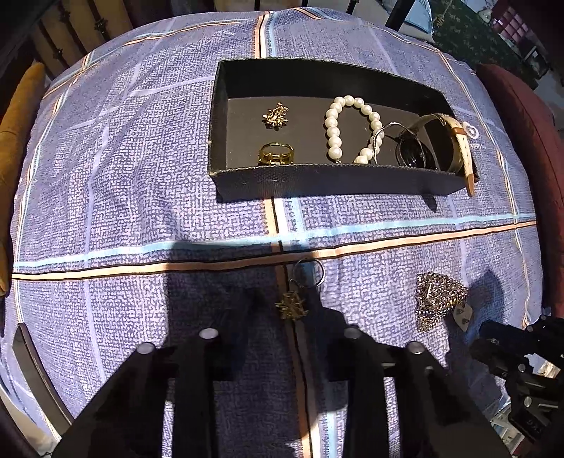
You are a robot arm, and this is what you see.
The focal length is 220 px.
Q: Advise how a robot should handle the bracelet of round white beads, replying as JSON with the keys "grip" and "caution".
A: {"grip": "pinch gently across one or two beads and lift slowly", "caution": "avoid pulling hard, as the string could stretch or snap"}
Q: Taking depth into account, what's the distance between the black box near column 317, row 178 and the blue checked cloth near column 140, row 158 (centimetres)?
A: Around 13.3 cm.
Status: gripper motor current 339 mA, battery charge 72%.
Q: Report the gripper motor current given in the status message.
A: The gripper motor current is 339 mA.
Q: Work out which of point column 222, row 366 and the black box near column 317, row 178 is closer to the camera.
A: Point column 222, row 366.
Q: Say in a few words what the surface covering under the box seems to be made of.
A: Woven fabric
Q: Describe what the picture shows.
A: A gripper reaches over a patterned cloth where jewellery lies in and around an open dark box.
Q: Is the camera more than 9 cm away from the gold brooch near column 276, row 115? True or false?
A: True.
